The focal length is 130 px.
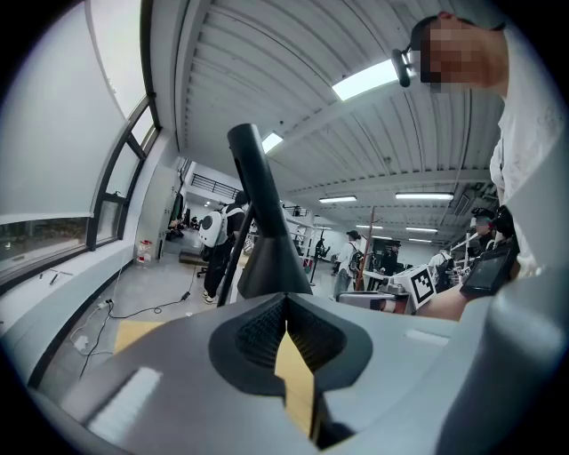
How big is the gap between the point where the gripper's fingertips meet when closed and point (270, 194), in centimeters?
12.2

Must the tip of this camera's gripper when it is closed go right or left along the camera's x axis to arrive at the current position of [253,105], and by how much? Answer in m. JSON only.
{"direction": "left", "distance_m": 0.446}

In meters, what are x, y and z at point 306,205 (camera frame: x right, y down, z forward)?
(0.856, -0.831, 4.917)

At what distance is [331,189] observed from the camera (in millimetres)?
3575

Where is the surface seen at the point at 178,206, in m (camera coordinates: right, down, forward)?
(-2.996, -0.612, 3.247)

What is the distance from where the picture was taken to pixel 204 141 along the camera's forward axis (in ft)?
8.647

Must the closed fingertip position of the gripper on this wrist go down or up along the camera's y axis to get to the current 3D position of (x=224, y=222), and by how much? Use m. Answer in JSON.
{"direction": "up", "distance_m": 0.117}

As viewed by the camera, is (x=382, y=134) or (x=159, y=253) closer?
(x=382, y=134)

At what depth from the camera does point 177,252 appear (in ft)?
10.258

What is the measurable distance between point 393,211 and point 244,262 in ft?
15.562

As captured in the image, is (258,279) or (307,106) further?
(307,106)

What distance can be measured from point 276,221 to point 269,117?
2378 millimetres

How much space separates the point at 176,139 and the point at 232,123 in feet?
5.031

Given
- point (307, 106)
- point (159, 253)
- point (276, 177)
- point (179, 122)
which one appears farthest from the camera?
point (276, 177)

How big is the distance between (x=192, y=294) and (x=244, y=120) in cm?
295.5

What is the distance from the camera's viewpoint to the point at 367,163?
228.2cm

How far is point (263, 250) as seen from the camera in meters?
0.181

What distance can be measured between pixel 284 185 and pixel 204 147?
8.807 ft

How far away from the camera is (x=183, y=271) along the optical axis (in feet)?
7.558

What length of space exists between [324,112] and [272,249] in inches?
81.62

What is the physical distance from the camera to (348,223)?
5.443 metres

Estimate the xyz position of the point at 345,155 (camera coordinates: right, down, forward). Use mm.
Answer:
(1194, -1406, 2266)

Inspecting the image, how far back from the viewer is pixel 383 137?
5.024ft

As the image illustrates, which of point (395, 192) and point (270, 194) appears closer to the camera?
point (270, 194)

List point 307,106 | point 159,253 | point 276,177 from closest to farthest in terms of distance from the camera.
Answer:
point 307,106
point 159,253
point 276,177

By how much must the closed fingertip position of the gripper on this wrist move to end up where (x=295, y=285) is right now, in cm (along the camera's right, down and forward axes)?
(0.9, 2.6, 6.6)

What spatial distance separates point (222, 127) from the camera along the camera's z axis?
2.128 metres
